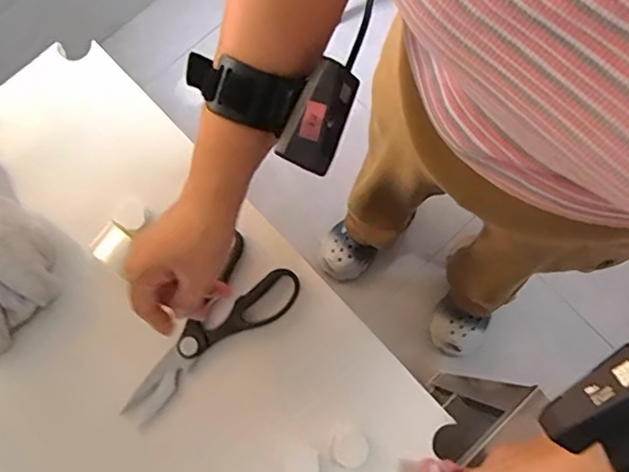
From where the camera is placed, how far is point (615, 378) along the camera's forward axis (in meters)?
0.302

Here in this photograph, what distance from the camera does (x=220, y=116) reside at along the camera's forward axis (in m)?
0.366

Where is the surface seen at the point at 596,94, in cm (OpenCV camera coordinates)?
(11.6, -5.8, 21.9)

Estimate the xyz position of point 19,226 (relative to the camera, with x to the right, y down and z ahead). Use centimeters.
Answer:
(-25.4, -0.7, 51.2)

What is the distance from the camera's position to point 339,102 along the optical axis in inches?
14.16

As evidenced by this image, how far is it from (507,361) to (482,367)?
53mm

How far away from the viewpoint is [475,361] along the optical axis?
1.143 m

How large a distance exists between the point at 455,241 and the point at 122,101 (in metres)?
0.866

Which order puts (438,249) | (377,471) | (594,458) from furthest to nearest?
(438,249)
(377,471)
(594,458)

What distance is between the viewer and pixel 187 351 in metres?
0.503

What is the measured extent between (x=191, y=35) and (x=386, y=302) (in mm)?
845

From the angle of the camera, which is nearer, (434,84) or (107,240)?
(434,84)

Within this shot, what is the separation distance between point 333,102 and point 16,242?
0.317m

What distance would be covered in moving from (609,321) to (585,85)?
999 mm

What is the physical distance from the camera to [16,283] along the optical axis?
49.6cm

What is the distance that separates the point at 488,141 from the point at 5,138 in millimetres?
497

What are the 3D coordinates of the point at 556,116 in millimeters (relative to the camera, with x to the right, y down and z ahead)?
(110, -54, 245)

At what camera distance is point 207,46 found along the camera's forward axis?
4.825 ft

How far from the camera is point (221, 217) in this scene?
38.3 cm

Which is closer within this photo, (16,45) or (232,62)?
(232,62)

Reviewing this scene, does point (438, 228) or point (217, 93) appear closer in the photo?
point (217, 93)

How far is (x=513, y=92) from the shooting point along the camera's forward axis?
9.98 inches

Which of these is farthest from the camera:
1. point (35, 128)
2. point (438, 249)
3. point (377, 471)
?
point (438, 249)
